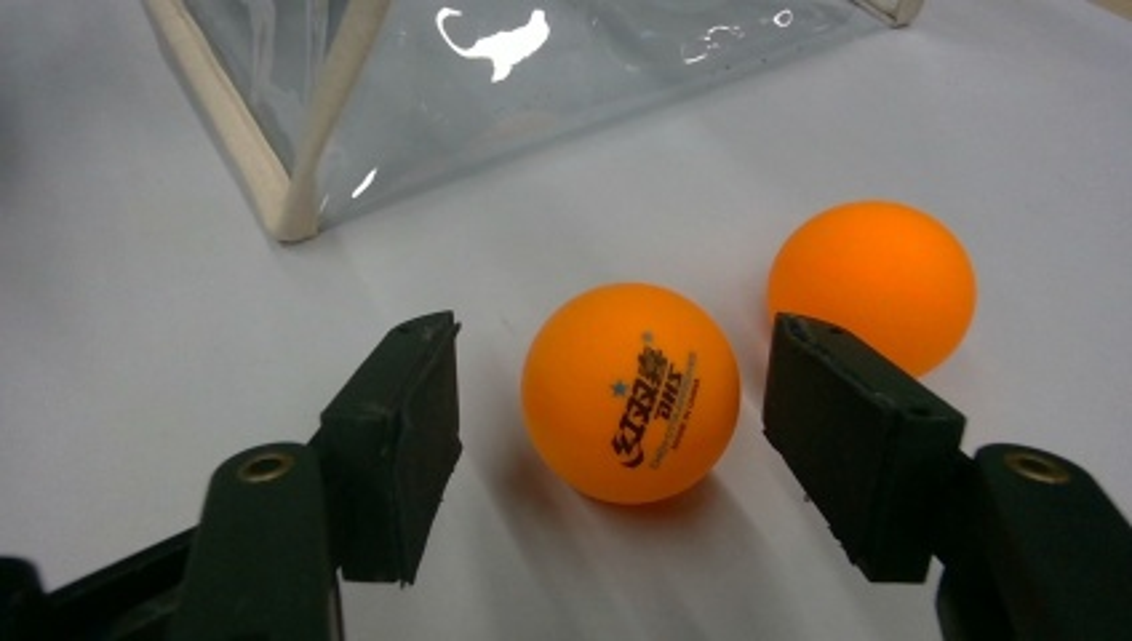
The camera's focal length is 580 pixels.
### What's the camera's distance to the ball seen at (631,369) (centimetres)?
Relative to the camera, the ball seen at (631,369) sits at a depth of 8.9 cm.

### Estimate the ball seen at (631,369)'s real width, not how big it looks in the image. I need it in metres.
From the image, the width of the ball seen at (631,369) is estimated at 0.036 m.

